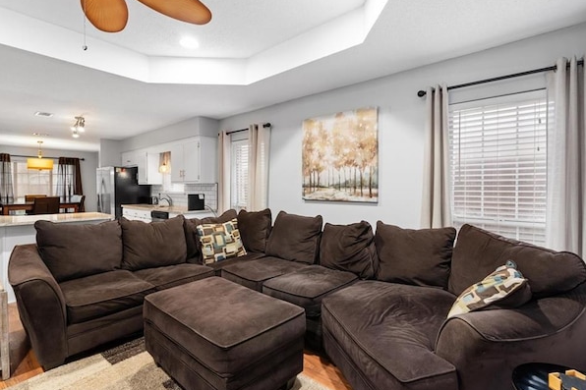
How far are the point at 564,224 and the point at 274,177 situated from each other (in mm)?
3229

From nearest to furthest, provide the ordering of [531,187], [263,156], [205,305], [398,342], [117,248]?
[398,342], [205,305], [531,187], [117,248], [263,156]

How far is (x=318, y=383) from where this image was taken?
1.99 m

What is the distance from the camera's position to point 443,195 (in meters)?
2.80

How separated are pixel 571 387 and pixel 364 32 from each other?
250 cm

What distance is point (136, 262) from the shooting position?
9.99ft

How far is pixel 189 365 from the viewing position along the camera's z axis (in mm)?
1762

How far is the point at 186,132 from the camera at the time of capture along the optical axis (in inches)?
216

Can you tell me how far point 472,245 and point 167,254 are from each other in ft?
9.33

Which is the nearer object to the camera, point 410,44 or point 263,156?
point 410,44

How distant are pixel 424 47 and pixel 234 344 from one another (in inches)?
107

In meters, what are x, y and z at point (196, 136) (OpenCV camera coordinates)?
(-1.67, -1.02, 5.27)

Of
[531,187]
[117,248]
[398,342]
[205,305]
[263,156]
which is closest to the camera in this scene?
[398,342]

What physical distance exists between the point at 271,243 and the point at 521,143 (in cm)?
259

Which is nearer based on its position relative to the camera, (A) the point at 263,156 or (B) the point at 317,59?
(B) the point at 317,59

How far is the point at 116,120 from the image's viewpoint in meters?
5.42

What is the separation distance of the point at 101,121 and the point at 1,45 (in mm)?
3133

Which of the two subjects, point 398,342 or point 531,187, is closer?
point 398,342

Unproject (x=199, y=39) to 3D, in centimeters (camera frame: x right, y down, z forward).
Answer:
(-93, -154, 302)

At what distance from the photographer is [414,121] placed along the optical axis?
3.09m

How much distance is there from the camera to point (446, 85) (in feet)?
9.29

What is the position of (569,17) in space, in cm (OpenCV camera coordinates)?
(198, -127, 214)

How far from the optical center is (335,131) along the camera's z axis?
12.1ft
